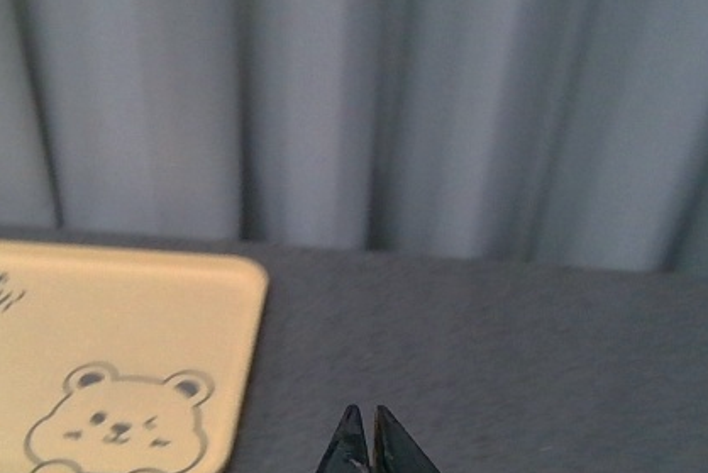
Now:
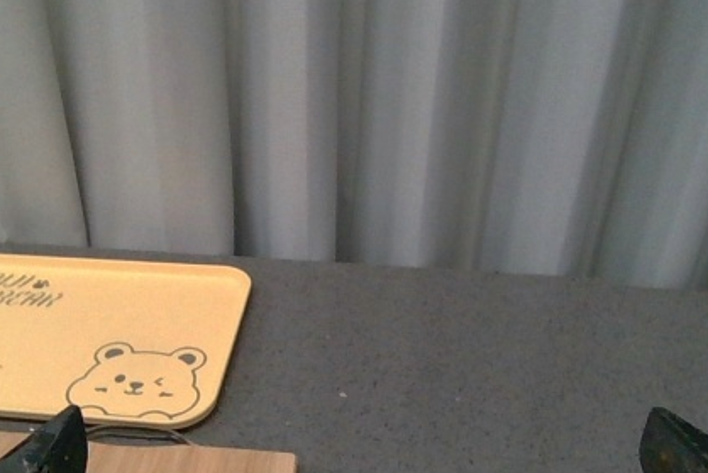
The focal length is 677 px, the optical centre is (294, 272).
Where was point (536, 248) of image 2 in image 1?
[615, 237]
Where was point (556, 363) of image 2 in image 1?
[664, 396]
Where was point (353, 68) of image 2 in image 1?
[399, 4]
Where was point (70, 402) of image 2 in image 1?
[29, 458]
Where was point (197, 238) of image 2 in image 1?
[195, 217]
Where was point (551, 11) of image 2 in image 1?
out of view
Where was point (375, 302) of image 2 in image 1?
[422, 307]
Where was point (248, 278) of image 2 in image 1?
[263, 275]
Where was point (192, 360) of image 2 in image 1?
[194, 390]
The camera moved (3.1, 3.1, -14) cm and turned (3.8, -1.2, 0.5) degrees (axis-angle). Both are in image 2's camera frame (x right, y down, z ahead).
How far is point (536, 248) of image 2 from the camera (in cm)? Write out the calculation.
In image 1: (615, 237)
Lens distortion: small
With the camera's turn undone = (615, 237) rotated by (-3.8, 1.2, -0.5) degrees = (632, 279)
Parallax in x = 632 - 536 = 96 px
Pixels from centre = 632 - 294 = 338 px
Depth = (focal length * move right - pixels from centre * move ahead) / parallax = (677 * 3.1 - 338 * (-14)) / 96 = (2098.7 - (-4732)) / 96 = 6830.7 / 96 = 71.2 cm
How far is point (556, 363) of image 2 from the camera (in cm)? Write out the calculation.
In image 1: (664, 396)
Lens distortion: small
With the camera's turn undone = (664, 396) rotated by (-3.8, 1.2, -0.5) degrees = (689, 441)
Parallax in x = 689 - 556 = 133 px
Pixels from centre = 689 - 294 = 395 px
Depth = (focal length * move right - pixels from centre * move ahead) / parallax = (677 * 3.1 - 395 * (-14)) / 133 = (2098.7 - (-5530)) / 133 = 7628.7 / 133 = 57.4 cm
